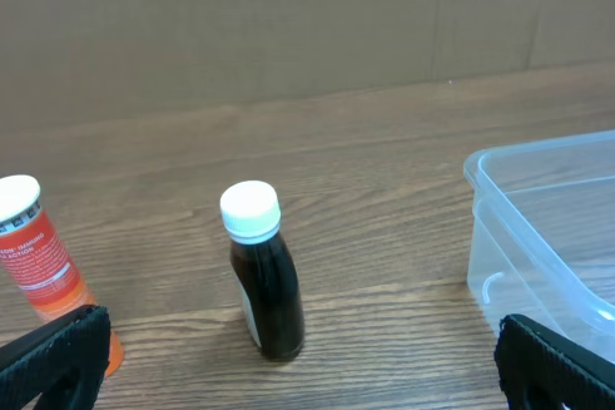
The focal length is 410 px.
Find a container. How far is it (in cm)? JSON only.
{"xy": [585, 248], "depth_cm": 29.0}
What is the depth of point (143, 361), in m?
0.261
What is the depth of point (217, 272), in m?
0.321
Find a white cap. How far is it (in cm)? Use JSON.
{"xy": [248, 201], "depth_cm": 20.5}
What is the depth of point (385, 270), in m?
0.306
